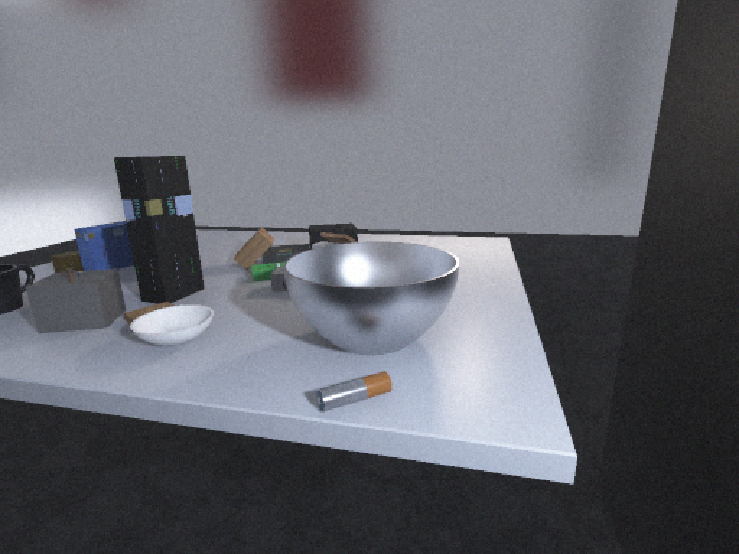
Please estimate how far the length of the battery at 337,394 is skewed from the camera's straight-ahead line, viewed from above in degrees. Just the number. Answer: 64
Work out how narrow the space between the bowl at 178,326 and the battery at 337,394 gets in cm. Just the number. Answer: 20.9
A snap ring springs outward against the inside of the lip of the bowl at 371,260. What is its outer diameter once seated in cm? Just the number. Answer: 20.3
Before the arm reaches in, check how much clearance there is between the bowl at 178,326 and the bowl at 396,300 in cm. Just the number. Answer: 11.6
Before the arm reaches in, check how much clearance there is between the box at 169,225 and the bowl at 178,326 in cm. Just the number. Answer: 9.2
